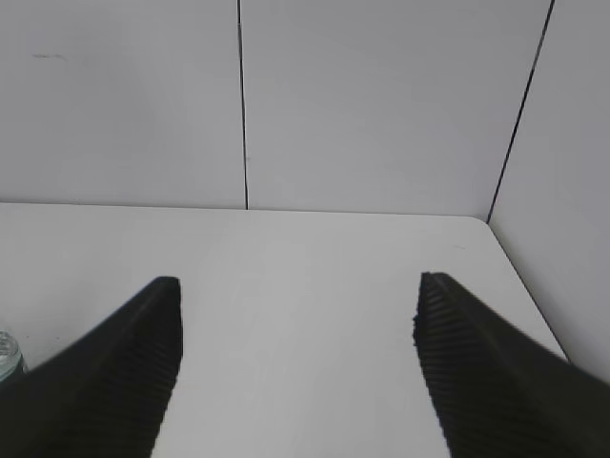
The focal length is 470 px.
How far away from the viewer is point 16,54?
0.645 m

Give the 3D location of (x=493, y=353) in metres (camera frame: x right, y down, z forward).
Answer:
(0.032, 0.025, 0.082)

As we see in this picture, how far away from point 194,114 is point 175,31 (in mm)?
116

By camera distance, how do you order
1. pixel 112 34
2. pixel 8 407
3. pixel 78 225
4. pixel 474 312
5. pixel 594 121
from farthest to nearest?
1. pixel 78 225
2. pixel 112 34
3. pixel 594 121
4. pixel 474 312
5. pixel 8 407

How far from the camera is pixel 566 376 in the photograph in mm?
75

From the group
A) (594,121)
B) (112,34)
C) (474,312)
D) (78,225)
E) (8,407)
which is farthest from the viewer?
(78,225)

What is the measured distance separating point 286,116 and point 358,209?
19.8 cm

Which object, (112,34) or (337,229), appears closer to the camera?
(112,34)

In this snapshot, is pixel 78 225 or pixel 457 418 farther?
pixel 78 225

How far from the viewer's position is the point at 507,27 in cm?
61.7

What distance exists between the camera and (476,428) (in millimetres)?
88

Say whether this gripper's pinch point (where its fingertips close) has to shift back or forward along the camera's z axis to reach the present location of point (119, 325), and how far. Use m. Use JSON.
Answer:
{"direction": "back", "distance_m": 0.030}

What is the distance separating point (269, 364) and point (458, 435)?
430 mm

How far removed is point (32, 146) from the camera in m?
0.720

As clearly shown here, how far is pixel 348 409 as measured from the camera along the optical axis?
1.510ft

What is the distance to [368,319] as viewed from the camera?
56.6 centimetres

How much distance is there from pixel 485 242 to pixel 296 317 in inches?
12.90

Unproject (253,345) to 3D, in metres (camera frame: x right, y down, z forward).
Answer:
(-0.061, 0.150, 0.524)

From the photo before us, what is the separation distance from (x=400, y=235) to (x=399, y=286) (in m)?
0.123

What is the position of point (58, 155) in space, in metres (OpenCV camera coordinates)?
(-0.384, -0.087, 0.728)

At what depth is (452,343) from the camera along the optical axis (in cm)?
9.8

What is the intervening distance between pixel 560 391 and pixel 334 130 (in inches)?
25.43

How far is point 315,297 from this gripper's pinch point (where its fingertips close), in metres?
0.481

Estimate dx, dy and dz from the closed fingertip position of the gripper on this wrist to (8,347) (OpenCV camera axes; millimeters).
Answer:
(-242, 85, 262)

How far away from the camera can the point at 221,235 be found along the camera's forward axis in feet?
2.308

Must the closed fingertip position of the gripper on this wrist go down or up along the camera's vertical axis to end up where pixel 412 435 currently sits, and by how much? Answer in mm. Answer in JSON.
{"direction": "down", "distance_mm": 184}

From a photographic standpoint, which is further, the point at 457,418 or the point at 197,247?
the point at 197,247
